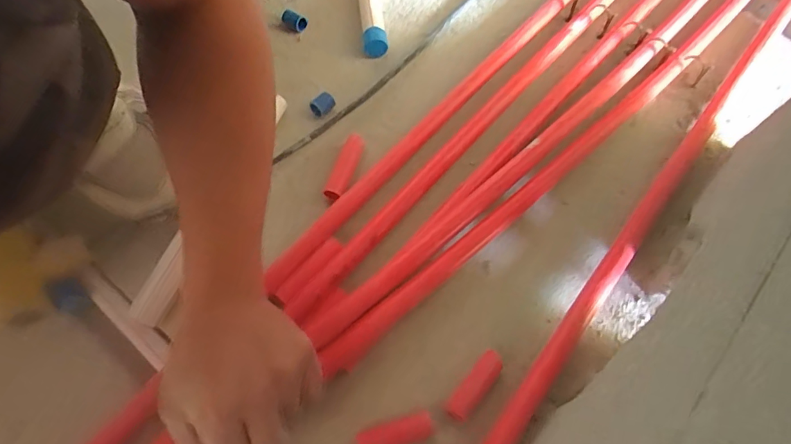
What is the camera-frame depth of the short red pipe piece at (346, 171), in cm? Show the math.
Edge pixels: (358, 135), (330, 201)
Physical span across the view: about 7.4 cm
Span in pixels = sqrt((358 - 330)^2 + (201 - 135)^2) = 72 px
Focal length: about 460 px
Distance = focal length * physical span / span in pixels = 460 * 7.4 / 72 = 47.3 cm
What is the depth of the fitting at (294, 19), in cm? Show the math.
Edge pixels: (281, 14), (305, 28)
Physical span across the view: about 3.4 cm
Span in pixels = sqrt((305 - 281)^2 + (28 - 14)^2) = 28 px
Distance = focal length * physical span / span in pixels = 460 * 3.4 / 28 = 55.9 cm
